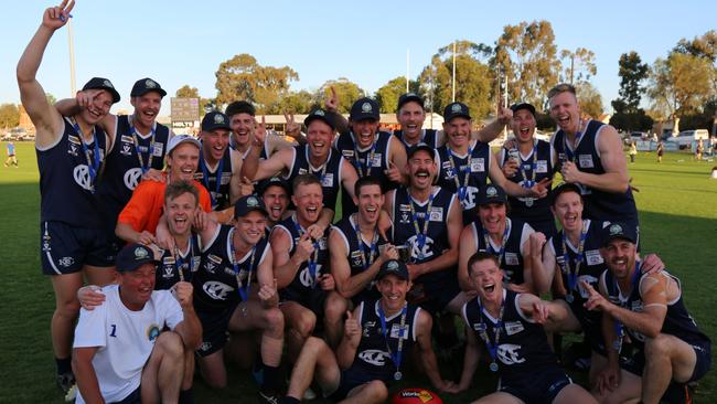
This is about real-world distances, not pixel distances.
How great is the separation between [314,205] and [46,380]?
2930 millimetres

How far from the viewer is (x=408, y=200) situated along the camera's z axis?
5.66m

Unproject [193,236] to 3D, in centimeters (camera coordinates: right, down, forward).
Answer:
(-148, 31, 487)

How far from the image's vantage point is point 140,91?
5316 mm

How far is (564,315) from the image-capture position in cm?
485

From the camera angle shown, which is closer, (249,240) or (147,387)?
(147,387)

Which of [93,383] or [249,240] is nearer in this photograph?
[93,383]

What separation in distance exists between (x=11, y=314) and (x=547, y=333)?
6363mm

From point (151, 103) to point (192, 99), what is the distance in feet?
118

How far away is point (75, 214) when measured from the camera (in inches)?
191

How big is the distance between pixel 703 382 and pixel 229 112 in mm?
5627

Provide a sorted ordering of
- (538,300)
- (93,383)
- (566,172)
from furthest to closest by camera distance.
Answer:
1. (566,172)
2. (538,300)
3. (93,383)

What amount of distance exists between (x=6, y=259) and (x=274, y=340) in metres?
7.59

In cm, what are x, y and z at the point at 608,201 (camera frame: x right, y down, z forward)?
(257, -1, 559)

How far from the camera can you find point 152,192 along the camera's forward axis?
16.1 feet

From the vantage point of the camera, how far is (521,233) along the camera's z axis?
5281 mm

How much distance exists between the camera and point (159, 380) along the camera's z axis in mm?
3938

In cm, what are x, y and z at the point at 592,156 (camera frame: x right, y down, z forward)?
(239, -47, 555)

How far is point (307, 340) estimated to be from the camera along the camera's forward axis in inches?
179

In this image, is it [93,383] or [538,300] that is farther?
[538,300]

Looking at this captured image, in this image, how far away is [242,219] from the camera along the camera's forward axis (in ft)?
15.8

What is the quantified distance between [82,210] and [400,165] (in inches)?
128

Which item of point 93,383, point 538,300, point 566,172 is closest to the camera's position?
point 93,383
